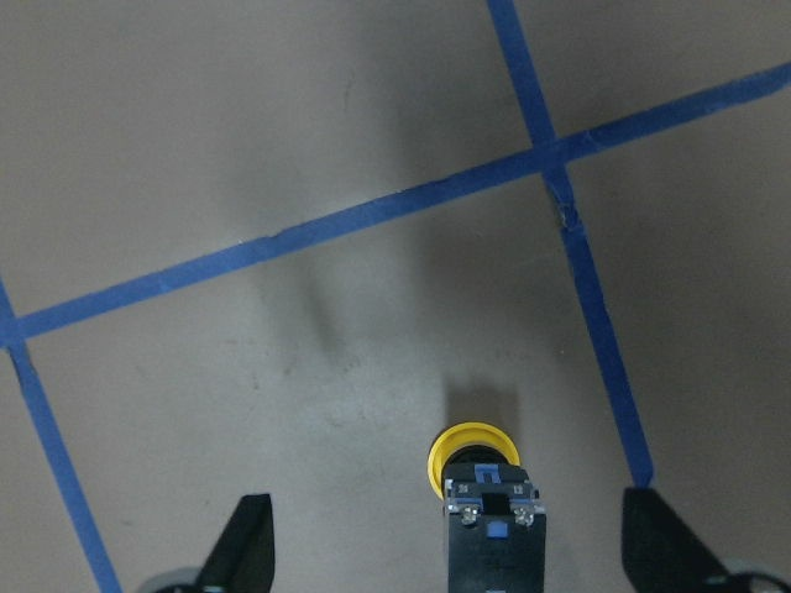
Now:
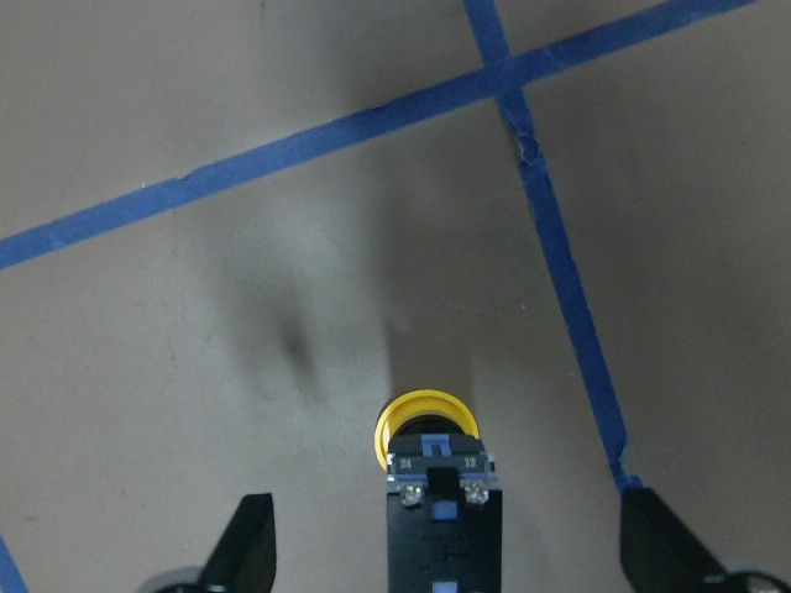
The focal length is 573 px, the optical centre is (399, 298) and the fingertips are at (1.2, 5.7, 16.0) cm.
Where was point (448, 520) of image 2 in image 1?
[500, 538]
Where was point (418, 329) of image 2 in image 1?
[469, 370]
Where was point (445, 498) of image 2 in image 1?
[497, 519]
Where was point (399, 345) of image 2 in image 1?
[453, 384]
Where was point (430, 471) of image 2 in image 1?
[485, 495]
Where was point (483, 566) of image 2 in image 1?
[529, 578]
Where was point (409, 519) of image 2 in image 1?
[467, 536]
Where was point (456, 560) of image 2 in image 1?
[506, 572]
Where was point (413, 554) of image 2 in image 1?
[470, 565]
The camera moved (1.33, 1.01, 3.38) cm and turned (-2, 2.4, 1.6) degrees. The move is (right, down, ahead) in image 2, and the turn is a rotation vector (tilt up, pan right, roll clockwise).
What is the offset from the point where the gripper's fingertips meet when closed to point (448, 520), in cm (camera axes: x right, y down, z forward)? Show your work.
Match in image 1: (500, 538)
Lens distortion: small
With the camera's turn undone = (500, 538) rotated by (2, -2.4, -1.6) degrees = (480, 511)
Disparity in x = 480 - 448 = 32 px
Pixels from centre = 480 - 399 = 81 px
Depth = (focal length * move right - pixels from centre * move ahead) / disparity = (573 * 1.33 - 81 * 3.38) / 32 = (762.09 - 273.78) / 32 = 488.31 / 32 = 15.3 cm
Right of the camera = (x - centre x) * depth / focal length = (448 - 399) * 15.3 / 573 = 1.3 cm
Down from the camera = (y - centre y) * depth / focal length = (520 - 298) * 15.3 / 573 = 5.9 cm
Offset = (right, down, depth) - fingertips = (1.3, 5.9, 15.3) - (1.2, 5.7, 16.0) = (0.1, 0.2, -0.7) cm
Between the fingers? yes
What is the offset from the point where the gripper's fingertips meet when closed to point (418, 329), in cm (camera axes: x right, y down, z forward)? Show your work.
Match in image 1: (469, 370)
Lens distortion: small
With the camera's turn undone = (469, 370) rotated by (2, -2.4, -1.6) degrees = (446, 348)
Disparity in x = 446 - 418 = 28 px
Pixels from centre = 446 - 399 = 47 px
Depth = (focal length * move right - pixels from centre * move ahead) / disparity = (573 * 1.33 - 47 * 3.38) / 28 = (762.09 - 158.86) / 28 = 603.23 / 28 = 21.5 cm
Right of the camera = (x - centre x) * depth / focal length = (418 - 399) * 21.5 / 573 = 0.7 cm
Down from the camera = (y - centre y) * depth / focal length = (329 - 298) * 21.5 / 573 = 1.2 cm
Offset = (right, down, depth) - fingertips = (0.7, 1.2, 21.5) - (1.2, 5.7, 16.0) = (-0.5, -4.5, 5.5) cm
Between the fingers? no
